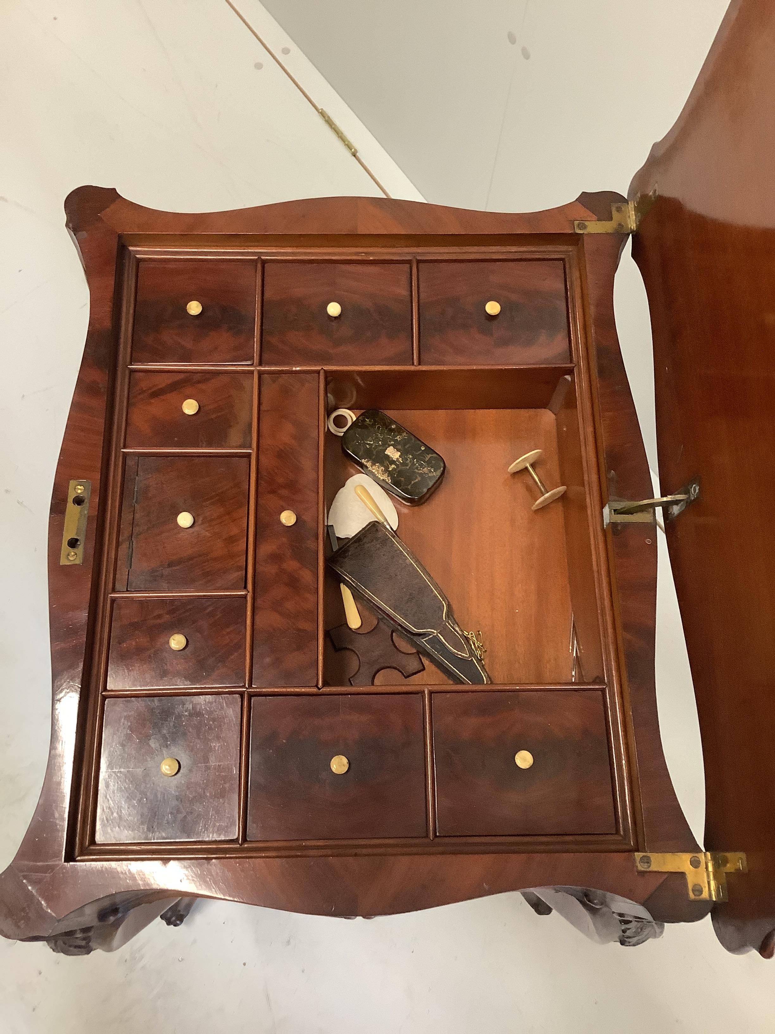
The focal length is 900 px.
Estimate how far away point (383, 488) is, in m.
0.71
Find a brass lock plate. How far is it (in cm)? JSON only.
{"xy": [75, 521], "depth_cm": 60.4}
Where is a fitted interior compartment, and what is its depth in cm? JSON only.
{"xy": [485, 518], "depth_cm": 70.8}
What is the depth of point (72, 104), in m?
0.97
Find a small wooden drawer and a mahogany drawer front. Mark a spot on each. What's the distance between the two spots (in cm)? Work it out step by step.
Small wooden drawer: pixel (523, 764), depth ≈ 57.3 cm
Mahogany drawer front: pixel (287, 541), depth ≈ 62.4 cm
Offset in the image plane ≈ 21.0 cm
Depth offset = 62.4 - 57.3 = 5.1 cm
Distance = sqrt(offset in the image plane^2 + depth offset^2) = sqrt(21.0^2 + 5.1^2) = 21.6 cm
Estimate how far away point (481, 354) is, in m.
0.67
